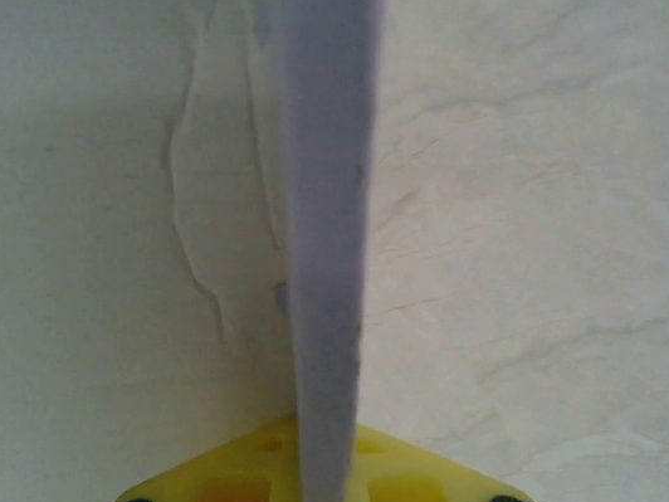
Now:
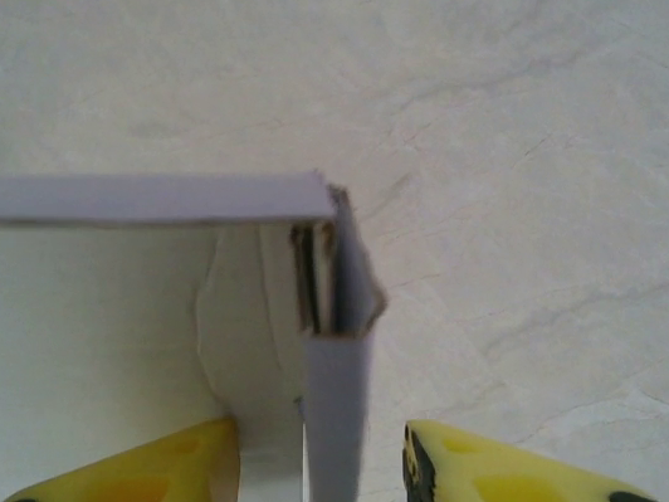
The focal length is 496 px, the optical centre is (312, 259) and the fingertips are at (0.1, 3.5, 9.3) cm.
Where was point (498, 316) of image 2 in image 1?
[496, 345]
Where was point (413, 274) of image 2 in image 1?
[412, 298]
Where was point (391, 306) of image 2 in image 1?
[388, 331]
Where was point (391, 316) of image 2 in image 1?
[387, 341]
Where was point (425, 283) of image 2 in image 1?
[425, 307]
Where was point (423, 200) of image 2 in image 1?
[427, 219]
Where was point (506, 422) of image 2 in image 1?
[496, 453]
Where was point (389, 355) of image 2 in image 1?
[382, 381]
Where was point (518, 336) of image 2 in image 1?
[514, 366]
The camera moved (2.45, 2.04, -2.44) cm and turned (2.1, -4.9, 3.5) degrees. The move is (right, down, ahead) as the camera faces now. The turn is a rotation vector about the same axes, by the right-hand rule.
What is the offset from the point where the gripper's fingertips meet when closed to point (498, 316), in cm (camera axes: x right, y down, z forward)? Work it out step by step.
Match in image 1: (496, 345)
Lens distortion: small
With the camera's turn undone = (496, 345) rotated by (-2.1, 4.9, -3.5) degrees = (553, 354)
Parallax in x = 553 - 498 = 55 px
Pixels from centre = 553 - 312 = 241 px
Depth = (focal length * move right - pixels from centre * move ahead) / parallax = (496 * 2.45 - 241 * (-2.44)) / 55 = (1215.2 - (-588.04)) / 55 = 1803.24 / 55 = 32.8 cm
Right of the camera = (x - centre x) * depth / focal length = (498 - 312) * 32.8 / 496 = 12.3 cm
Down from the camera = (y - centre y) * depth / focal length = (316 - 259) * 32.8 / 496 = 3.8 cm
Offset = (right, down, depth) - fingertips = (12.3, 3.8, 32.8) - (0.1, 3.5, 9.3) = (12.2, 0.3, 23.5) cm
Between the fingers? no
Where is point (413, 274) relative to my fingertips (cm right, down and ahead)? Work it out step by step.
Match in image 1: (412, 298)
Lens distortion: small
With the camera's turn undone = (412, 298) rotated by (-2.1, 4.9, -3.5) degrees = (460, 310)
Parallax in x = 460 - 413 = 47 px
Pixels from centre = 460 - 312 = 148 px
Depth = (focal length * move right - pixels from centre * move ahead) / parallax = (496 * 2.45 - 148 * (-2.44)) / 47 = (1215.2 - (-361.12)) / 47 = 1576.32 / 47 = 33.5 cm
Right of the camera = (x - centre x) * depth / focal length = (413 - 312) * 33.5 / 496 = 6.8 cm
Down from the camera = (y - centre y) * depth / focal length = (274 - 259) * 33.5 / 496 = 1.0 cm
Offset = (right, down, depth) - fingertips = (6.8, 1.0, 33.5) - (0.1, 3.5, 9.3) = (6.7, -2.5, 24.2) cm
Between the fingers? no
